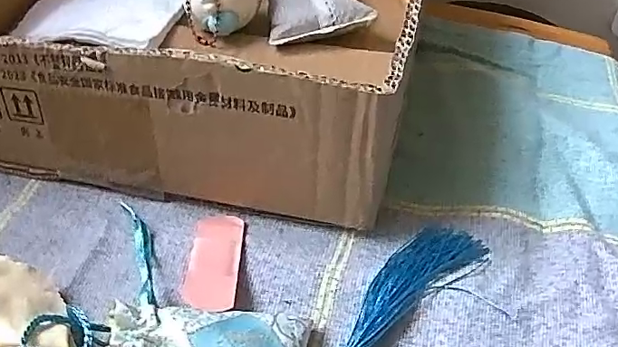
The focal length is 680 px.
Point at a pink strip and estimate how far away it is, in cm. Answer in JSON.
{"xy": [214, 274], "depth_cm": 27.1}
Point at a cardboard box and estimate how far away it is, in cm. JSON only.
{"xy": [150, 123], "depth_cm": 28.2}
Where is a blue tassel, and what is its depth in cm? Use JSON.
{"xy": [408, 293], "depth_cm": 26.6}
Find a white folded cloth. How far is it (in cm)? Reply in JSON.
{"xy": [106, 15], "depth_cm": 38.4}
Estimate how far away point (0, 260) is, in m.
0.248
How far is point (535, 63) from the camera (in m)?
0.414
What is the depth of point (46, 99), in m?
0.287
